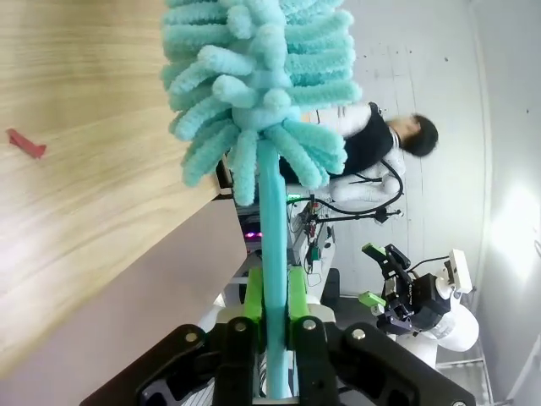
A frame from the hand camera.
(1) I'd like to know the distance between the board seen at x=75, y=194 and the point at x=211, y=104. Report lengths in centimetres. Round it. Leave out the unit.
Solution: 9
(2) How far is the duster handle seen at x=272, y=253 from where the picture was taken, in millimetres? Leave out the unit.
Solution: 116
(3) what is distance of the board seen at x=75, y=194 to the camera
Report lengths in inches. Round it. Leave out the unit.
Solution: 5
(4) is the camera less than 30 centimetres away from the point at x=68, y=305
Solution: yes
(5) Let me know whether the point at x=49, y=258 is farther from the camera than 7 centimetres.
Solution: yes
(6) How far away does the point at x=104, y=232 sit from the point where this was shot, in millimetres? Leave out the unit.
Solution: 149
